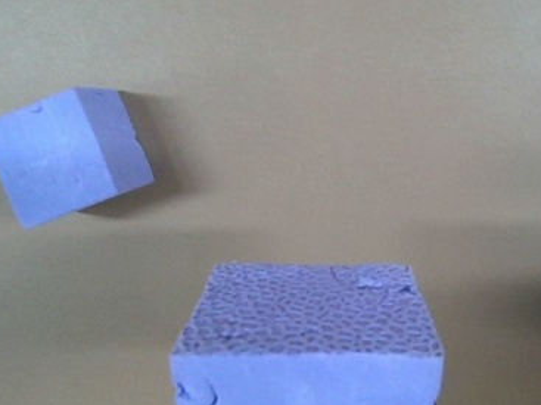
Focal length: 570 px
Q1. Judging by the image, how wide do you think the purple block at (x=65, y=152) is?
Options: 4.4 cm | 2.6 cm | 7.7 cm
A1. 7.7 cm

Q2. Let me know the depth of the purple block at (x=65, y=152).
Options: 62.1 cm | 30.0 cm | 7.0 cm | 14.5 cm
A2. 30.0 cm

